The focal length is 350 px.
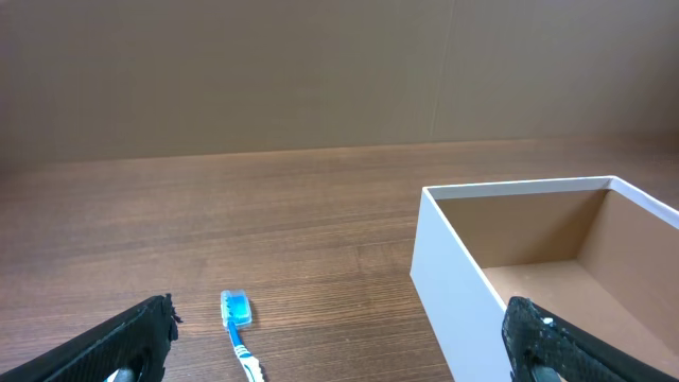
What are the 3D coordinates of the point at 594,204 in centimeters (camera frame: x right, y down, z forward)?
(24.0, 1.1, 32.1)

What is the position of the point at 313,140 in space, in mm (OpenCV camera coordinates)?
(-45, -92, 613)

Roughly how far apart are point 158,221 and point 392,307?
0.303m

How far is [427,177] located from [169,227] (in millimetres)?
362

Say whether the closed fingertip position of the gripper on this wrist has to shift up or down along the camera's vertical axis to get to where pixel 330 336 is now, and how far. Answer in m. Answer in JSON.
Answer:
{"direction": "down", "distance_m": 0.086}

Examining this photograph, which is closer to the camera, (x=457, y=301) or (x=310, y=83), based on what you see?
(x=457, y=301)

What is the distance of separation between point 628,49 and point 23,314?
922mm

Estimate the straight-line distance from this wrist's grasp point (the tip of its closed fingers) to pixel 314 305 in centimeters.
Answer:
22.9

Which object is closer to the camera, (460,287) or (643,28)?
(460,287)

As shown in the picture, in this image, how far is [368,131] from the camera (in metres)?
0.618

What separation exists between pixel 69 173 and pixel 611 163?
88.2 centimetres

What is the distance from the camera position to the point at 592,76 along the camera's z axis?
623 millimetres

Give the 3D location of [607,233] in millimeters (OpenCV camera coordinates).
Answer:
(250, 39, 318)

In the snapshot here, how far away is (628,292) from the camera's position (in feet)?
0.988

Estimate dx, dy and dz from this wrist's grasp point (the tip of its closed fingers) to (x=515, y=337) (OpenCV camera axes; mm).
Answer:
(47, 5, -5)

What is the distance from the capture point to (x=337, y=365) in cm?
26.1

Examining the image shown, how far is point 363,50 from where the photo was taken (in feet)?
1.788

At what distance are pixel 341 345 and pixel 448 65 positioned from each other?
0.486 m

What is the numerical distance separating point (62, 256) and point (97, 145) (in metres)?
0.264

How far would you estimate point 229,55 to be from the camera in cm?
52.2

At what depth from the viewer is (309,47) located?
53.1 centimetres

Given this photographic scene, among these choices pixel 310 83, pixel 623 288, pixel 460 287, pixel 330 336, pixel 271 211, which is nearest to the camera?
pixel 460 287

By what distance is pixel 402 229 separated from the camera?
1.348 ft

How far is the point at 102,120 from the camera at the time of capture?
54.6cm

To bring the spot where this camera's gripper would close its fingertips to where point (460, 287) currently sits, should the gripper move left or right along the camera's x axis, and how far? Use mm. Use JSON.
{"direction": "right", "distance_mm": 83}

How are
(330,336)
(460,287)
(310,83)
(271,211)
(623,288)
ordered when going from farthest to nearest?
(310,83) → (271,211) → (623,288) → (330,336) → (460,287)

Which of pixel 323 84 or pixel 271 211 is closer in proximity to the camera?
pixel 271 211
